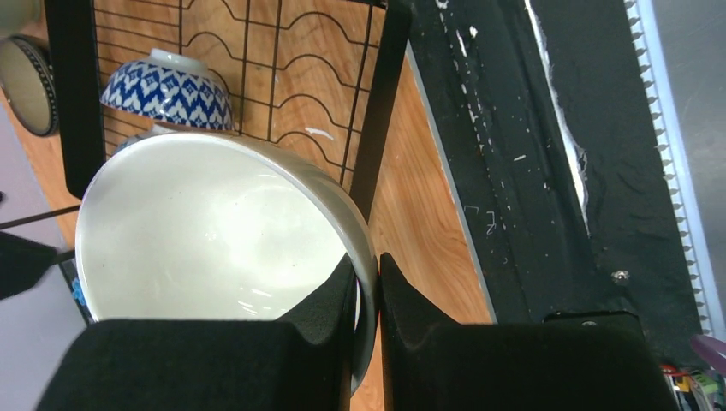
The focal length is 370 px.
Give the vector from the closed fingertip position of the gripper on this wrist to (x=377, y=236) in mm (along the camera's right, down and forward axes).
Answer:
(8, 9, 224)

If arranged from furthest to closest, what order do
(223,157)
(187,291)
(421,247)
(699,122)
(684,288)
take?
(421,247) > (684,288) > (699,122) > (187,291) > (223,157)

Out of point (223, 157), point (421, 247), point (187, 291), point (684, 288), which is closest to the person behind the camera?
point (223, 157)

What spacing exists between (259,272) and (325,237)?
4.2 cm

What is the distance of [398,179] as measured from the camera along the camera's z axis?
34.8cm

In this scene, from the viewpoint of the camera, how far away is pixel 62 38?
419 millimetres

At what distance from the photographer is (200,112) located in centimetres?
32.7

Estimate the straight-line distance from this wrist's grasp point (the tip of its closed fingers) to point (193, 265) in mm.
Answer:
83

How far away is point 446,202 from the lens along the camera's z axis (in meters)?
0.333

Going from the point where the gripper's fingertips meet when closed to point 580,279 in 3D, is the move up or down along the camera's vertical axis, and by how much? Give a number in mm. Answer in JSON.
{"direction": "down", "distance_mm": 38}

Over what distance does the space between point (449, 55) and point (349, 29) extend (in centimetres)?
8.6

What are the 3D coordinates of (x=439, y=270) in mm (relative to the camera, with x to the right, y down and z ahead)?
(67, 58, 354)

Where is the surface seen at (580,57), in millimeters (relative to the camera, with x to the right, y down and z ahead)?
(149, -107, 258)

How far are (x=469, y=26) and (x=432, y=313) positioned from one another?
270 millimetres

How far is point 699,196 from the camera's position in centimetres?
25.0

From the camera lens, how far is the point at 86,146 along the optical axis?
480mm

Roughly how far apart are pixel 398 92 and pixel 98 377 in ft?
1.049

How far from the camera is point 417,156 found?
1.096ft

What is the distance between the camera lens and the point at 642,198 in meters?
0.264

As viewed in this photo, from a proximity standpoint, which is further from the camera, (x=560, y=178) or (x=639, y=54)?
(x=560, y=178)

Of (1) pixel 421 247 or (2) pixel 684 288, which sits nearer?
(2) pixel 684 288

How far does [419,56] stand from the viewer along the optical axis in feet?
1.023

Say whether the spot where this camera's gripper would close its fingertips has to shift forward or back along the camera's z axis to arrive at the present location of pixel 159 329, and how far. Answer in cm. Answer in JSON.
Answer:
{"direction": "back", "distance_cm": 11.5}

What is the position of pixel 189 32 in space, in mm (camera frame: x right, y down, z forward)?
(-188, -185, 382)

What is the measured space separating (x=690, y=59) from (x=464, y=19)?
0.151m

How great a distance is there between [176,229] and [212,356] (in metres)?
0.146

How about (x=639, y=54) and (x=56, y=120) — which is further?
(x=56, y=120)
